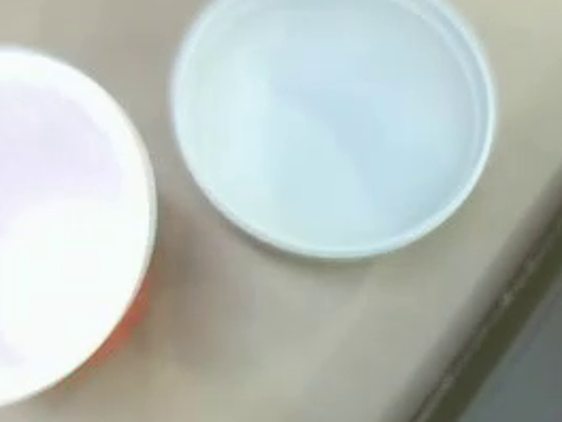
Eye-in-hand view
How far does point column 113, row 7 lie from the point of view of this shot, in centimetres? ~33.2 centimetres
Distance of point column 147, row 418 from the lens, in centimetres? ~29.0 centimetres
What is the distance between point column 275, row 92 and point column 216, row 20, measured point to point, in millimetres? ~50 millimetres
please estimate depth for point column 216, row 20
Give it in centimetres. ~27.8 centimetres
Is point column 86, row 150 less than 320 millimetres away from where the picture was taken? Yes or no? Yes
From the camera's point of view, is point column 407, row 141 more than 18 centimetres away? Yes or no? Yes
